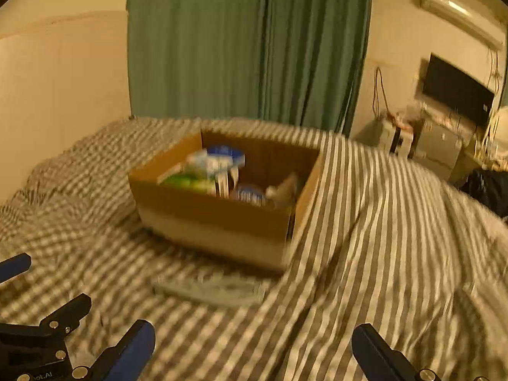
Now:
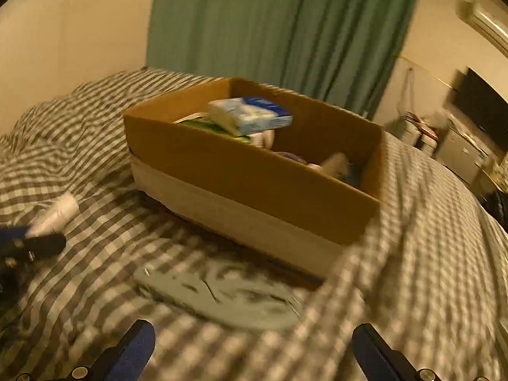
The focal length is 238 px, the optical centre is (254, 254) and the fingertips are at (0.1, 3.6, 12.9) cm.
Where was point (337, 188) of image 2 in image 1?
[273, 214]
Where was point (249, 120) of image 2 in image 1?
[213, 169]
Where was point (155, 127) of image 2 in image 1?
[150, 186]
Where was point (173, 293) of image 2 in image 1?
[177, 290]
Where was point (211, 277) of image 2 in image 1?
[201, 280]
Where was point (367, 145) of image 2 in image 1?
[309, 165]
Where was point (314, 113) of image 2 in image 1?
[265, 150]
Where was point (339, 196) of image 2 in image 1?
[276, 219]
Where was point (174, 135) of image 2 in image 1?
[164, 192]
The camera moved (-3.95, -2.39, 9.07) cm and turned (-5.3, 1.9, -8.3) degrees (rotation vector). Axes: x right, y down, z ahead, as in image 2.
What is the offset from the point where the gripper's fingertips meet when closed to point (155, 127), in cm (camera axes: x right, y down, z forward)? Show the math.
In image 1: (150, 186)
Lens distortion: too large to triangulate
Depth by eye ≈ 14.9 cm
Right of the camera ≈ -7.5 cm
Down from the camera ≈ -9.5 cm
From the fingertips = (right, down, depth) − fingertips = (-7.5, -9.5, 14.9) − (0.1, 3.6, 12.9) = (-7.6, -13.1, 2.0) cm
Is that point where the fingertips would close? no
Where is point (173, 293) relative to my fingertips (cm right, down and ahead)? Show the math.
In image 1: (177, 290)
Lens distortion: small
With the camera's turn undone = (177, 290) rotated by (5.3, -1.9, 8.3) degrees = (166, 256)
Parallax in y = 256 − 293 = -37 px
Pixels from centre = 256 − 254 = 2 px
Depth = (focal length × move down − pixels from centre × move ahead) ÷ parallax = (238 × (-2.39) − 2 × 9.07) ÷ (-37) = (-568.82 − 18.14) ÷ (-37) = -586.96 ÷ (-37) = 15.9 cm
Right of the camera ≈ -5.7 cm
Down from the camera ≈ 2.8 cm
From the fingertips = (right, down, depth) − fingertips = (-5.7, 2.8, 15.9) − (0.1, 3.6, 12.9) = (-5.8, -0.8, 3.0) cm
Is that point where the fingertips would close? no
